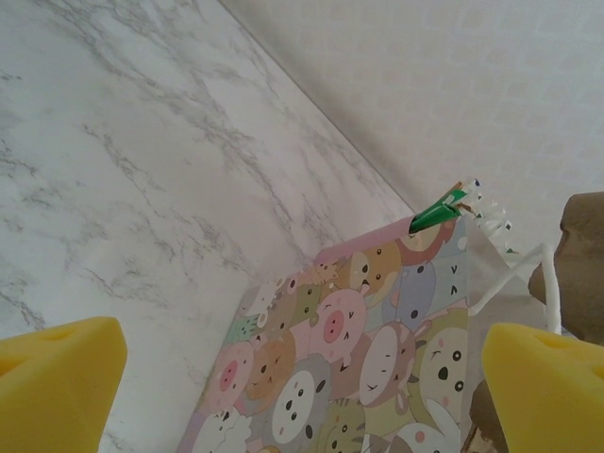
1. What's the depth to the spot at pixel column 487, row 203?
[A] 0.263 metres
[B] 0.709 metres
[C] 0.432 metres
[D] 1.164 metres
C
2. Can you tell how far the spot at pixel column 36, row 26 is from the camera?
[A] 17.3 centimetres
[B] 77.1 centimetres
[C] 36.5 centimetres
C
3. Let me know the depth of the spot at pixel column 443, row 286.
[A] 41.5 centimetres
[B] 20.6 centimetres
B
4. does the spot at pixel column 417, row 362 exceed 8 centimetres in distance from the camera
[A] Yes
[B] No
A
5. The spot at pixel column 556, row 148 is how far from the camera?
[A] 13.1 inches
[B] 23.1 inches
B
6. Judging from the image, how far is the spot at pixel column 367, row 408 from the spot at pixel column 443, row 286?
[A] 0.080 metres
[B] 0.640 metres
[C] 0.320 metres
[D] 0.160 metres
A
